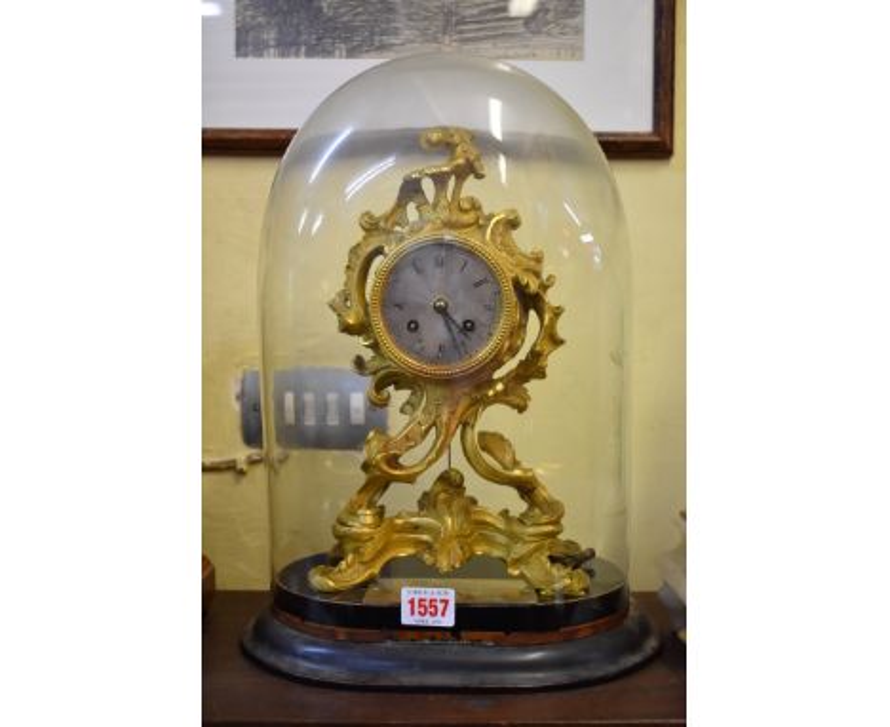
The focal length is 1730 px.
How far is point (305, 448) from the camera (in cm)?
138.2
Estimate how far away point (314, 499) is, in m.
1.38
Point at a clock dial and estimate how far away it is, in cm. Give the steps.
Location: (442, 303)
Opposite edges: (436, 240), (445, 364)
Apparent size = √((445 - 436)² + (364 - 240)²) = 124 px
True size ≈ 8.9 cm
Distance = focal length · true size / apparent size = 1730 · 8.9 / 124 = 124.2 cm
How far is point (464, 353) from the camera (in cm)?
124.6
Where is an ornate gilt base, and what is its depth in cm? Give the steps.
Location: (455, 541)
Opposite edges: (335, 535), (592, 552)
Apparent size = √((592 - 335)² + (552 - 535)²) = 258 px
True size ≈ 18.7 cm
Distance = focal length · true size / apparent size = 1730 · 18.7 / 258 = 125.4 cm
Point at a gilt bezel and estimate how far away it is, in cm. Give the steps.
Location: (470, 360)
Opposite edges: (371, 292), (510, 330)
Apparent size = √((510 - 371)² + (330 - 292)²) = 144 px
True size ≈ 10.3 cm
Distance = focal length · true size / apparent size = 1730 · 10.3 / 144 = 123.7 cm
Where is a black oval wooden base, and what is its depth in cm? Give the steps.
Location: (444, 648)
Opposite edges: (242, 640), (657, 648)
Apparent size = √((657 - 242)² + (648 - 640)²) = 415 px
True size ≈ 29.2 cm
Distance = focal length · true size / apparent size = 1730 · 29.2 / 415 = 121.7 cm
